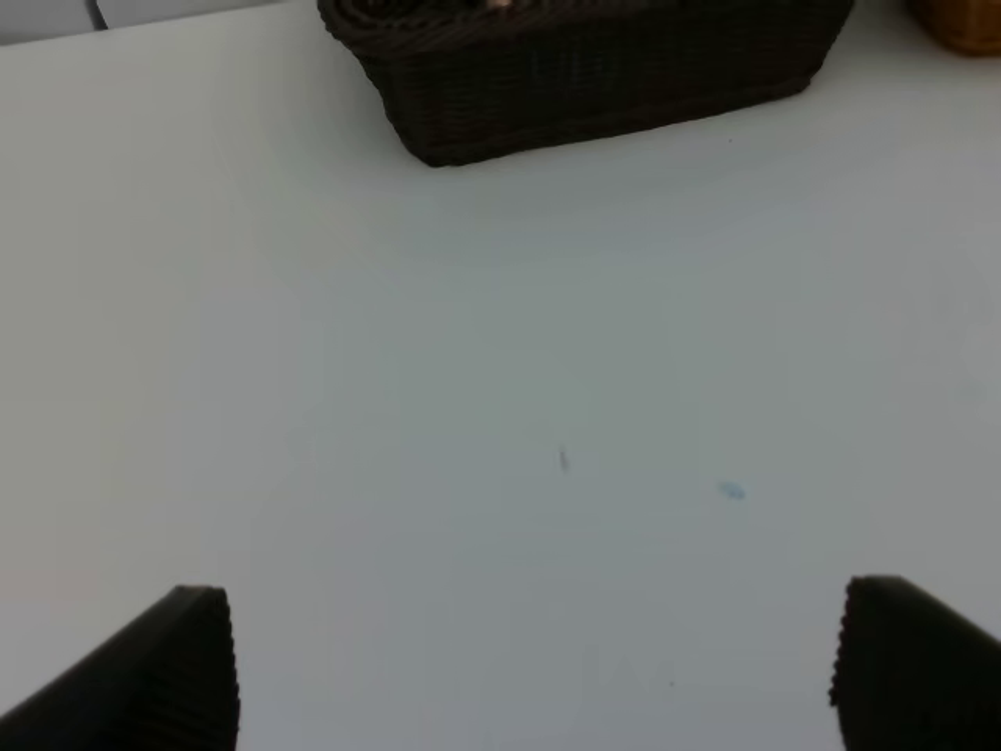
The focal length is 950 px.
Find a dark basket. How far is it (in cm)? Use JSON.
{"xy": [477, 82], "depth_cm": 44.5}
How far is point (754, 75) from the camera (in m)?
0.484
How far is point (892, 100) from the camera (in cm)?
50.6
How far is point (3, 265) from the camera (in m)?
0.476
